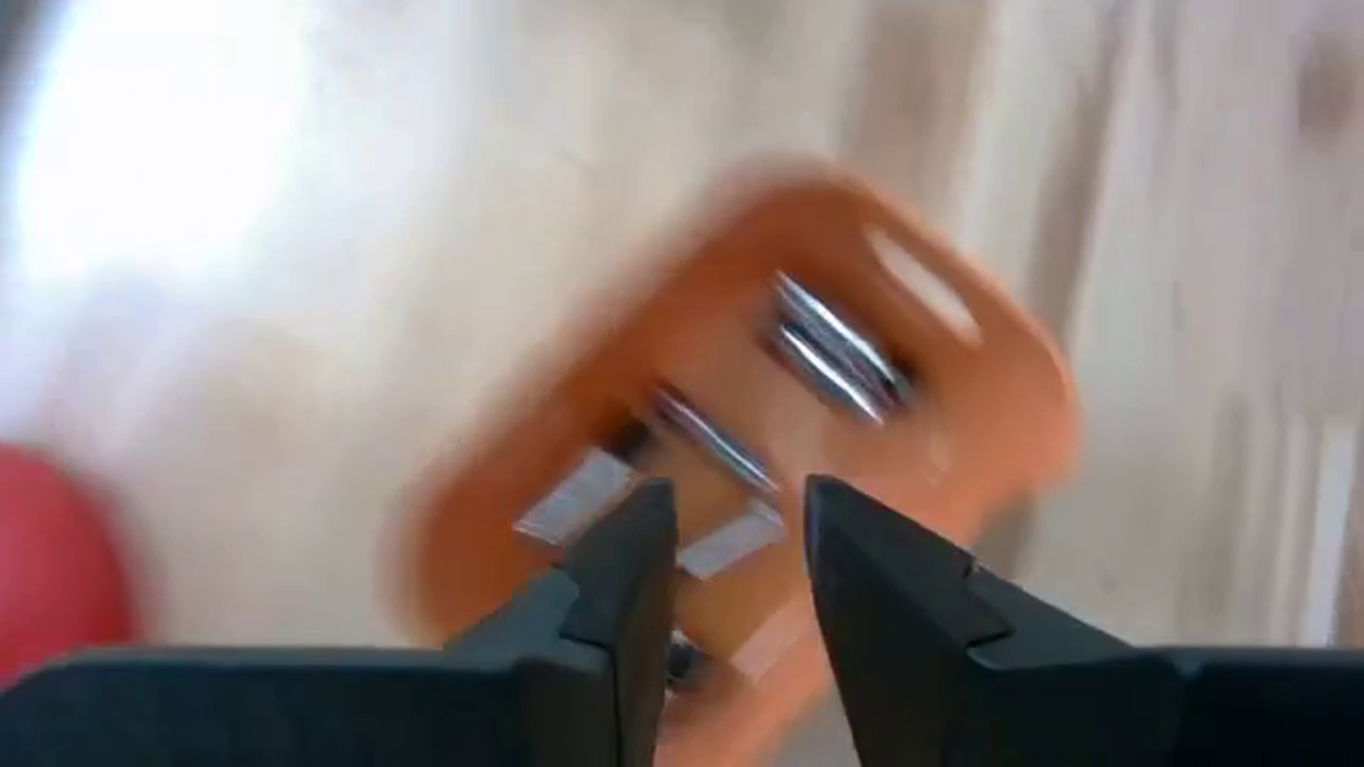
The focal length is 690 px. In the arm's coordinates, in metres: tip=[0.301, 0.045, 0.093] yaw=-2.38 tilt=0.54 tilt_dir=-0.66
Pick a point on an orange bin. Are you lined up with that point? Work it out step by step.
Orange bin: at (960, 354)
Spot straight below the gripper: (751, 515)
Gap right in the picture ≈ 0.056 m
Gap up in the picture ≈ 0.042 m
Picture right, in the arm's axes = (cos(yaw), sin(yaw)) = (cos(-2.38), sin(-2.38)) = (-0.724, -0.690)
Picture up, in the arm's axes = (-sin(yaw), cos(yaw)) = (0.690, -0.724)
Move = gap right × picture right + gap up × picture up = 0.056 × (-0.724, -0.690) + 0.042 × (0.690, -0.724) = (-0.012, -0.069) m
Target = tip + move = (0.301, 0.045) + (-0.012, -0.069) = (0.289, -0.024) m
Distance to move = √((-0.012)² + (-0.069)²) = 0.070 m
Lined up (within 0.02 m)? 0.070 ≥ 0.02, so no
